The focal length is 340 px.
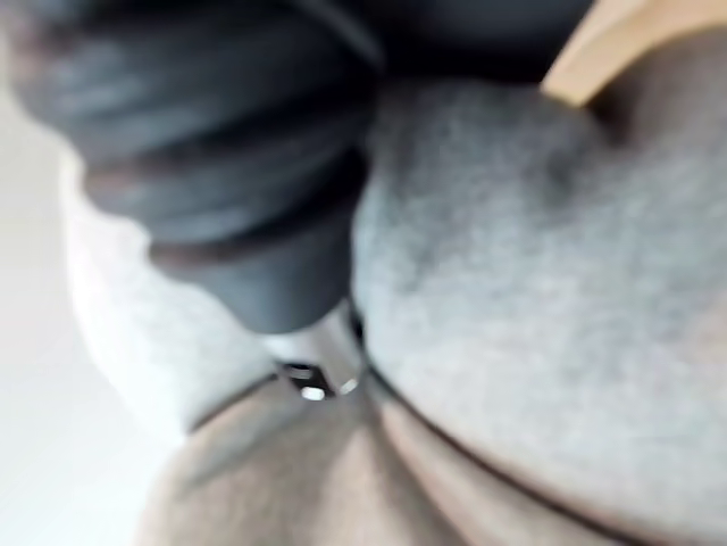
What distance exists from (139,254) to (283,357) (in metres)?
0.040

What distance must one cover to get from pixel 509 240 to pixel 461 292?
13 millimetres

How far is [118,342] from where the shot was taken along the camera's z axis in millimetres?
86

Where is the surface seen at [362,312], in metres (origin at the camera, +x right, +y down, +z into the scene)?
(0.002, 0.006, 0.078)

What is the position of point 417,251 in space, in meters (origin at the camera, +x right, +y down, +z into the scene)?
(0.013, -0.007, 0.070)

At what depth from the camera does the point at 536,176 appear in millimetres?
64

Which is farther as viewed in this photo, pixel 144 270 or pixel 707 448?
pixel 144 270

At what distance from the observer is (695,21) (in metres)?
0.089

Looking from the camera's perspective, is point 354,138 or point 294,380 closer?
point 354,138

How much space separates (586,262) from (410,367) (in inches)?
1.53

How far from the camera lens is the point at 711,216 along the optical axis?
0.177 ft

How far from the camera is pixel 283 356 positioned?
0.256 ft

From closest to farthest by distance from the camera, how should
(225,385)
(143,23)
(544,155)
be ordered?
(143,23) → (544,155) → (225,385)

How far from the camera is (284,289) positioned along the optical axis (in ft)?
0.215

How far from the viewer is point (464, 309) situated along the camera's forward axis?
67 mm

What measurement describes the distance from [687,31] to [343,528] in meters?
0.114

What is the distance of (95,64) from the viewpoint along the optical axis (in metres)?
0.046

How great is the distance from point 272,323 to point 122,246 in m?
0.040

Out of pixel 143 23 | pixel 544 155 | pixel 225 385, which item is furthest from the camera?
pixel 225 385

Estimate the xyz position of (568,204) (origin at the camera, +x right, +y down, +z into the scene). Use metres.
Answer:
(0.039, -0.015, 0.063)

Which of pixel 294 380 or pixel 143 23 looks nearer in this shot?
pixel 143 23

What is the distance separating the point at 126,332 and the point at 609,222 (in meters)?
0.106

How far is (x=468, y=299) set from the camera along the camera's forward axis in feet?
0.218
